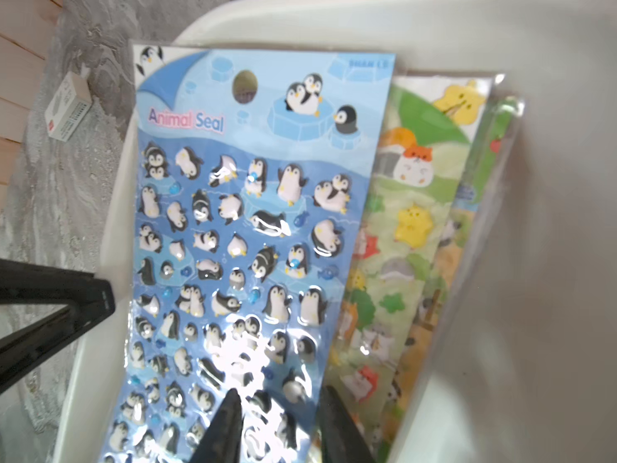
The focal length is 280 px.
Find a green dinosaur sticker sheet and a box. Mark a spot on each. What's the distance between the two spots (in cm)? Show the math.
Green dinosaur sticker sheet: at (436, 106), depth ≈ 7.8 cm
Box: at (70, 102), depth ≈ 25.9 cm
Difference across the image ≈ 25.7 cm
Depth difference = 25.9 − 7.8 = 18.1 cm
Straight-line distance = √(difference across the image² + depth difference²) = √(25.7² + 18.1²) = 31.4 cm
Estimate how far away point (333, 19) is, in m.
0.090
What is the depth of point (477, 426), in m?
0.106
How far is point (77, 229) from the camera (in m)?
0.263
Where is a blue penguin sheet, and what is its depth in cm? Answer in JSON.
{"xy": [258, 125], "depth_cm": 9.8}
